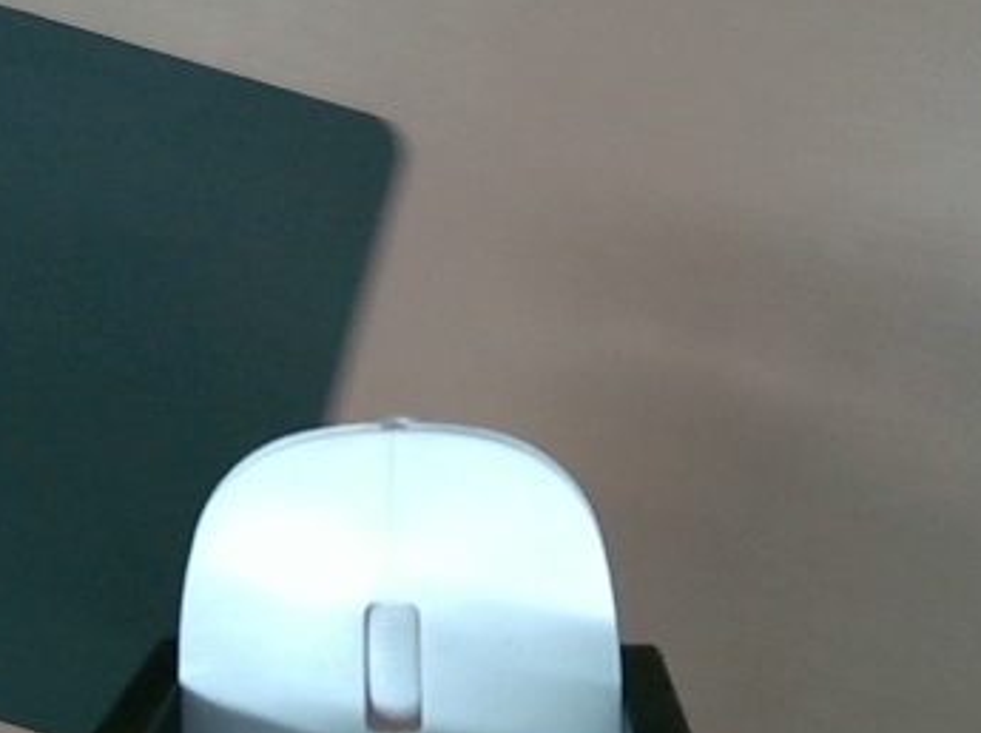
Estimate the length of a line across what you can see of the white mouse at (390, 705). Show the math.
Actual size ≈ 5.7 cm
Opposite edges: (186, 708), (621, 702)
Size in the image = sqrt((621 - 186)^2 + (708 - 702)^2) = 435 px
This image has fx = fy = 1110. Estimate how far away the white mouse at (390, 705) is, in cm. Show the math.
Depth = focal length * actual size / size in the image = 1110 * 5.7 / 435 = 14.5 cm
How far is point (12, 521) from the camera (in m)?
0.321
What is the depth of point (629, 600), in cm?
31.9
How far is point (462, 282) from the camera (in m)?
0.304
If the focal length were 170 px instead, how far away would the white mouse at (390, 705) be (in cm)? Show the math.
Depth = focal length * actual size / size in the image = 170 * 5.7 / 435 = 2.2 cm
